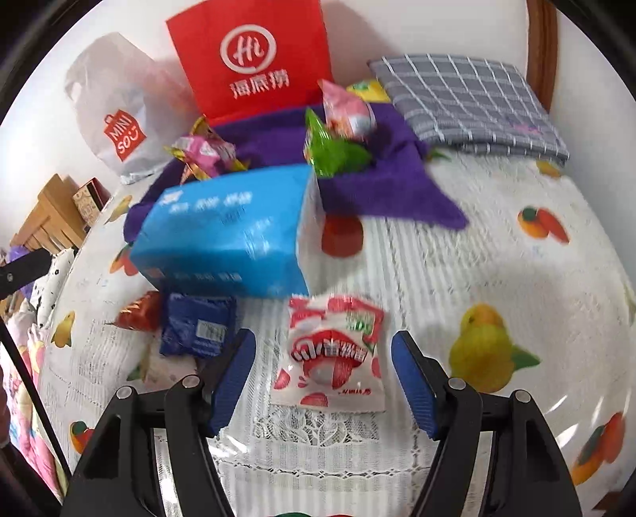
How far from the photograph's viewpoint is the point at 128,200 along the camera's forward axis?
33.2cm

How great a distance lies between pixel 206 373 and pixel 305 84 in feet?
1.255

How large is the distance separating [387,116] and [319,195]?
0.599 ft

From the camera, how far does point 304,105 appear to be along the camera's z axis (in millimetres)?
321

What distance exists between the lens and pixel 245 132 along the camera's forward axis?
0.337 m

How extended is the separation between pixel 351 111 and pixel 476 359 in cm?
25.0

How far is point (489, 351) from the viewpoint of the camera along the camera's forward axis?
13.2cm

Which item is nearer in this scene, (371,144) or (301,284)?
(301,284)

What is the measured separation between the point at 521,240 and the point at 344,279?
0.572 feet

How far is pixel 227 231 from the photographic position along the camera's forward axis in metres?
0.145

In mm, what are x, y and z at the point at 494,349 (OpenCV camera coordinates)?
(117, 54, 132)

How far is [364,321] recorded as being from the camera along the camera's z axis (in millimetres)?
146

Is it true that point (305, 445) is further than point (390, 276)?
No

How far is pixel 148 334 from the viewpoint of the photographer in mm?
178

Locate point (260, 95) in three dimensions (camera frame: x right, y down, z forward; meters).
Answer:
(-0.097, -0.273, 0.303)

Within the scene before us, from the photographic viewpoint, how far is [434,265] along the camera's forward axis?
0.176m

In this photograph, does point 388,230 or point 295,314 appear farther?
point 388,230

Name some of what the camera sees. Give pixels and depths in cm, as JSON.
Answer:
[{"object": "blue tissue box", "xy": [231, 235], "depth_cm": 14.3}, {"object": "dark blue packet", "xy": [199, 330], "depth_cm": 15.1}, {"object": "red packet", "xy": [139, 314], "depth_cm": 14.5}]
